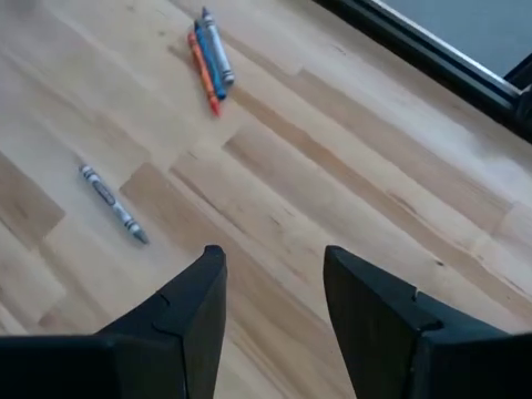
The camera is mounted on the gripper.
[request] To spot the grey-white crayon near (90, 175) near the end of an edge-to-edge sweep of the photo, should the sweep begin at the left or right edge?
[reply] Right
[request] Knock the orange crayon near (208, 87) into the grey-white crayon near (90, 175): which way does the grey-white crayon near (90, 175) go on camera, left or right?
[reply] Left
